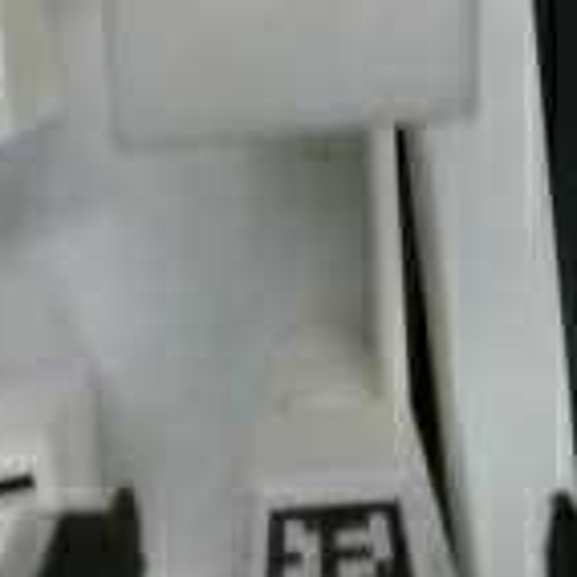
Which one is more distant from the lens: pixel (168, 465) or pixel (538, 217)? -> Pixel (168, 465)
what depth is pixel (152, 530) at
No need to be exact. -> About 155 mm
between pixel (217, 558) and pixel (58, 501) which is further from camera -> Pixel (217, 558)
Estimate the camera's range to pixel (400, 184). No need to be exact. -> About 139 mm
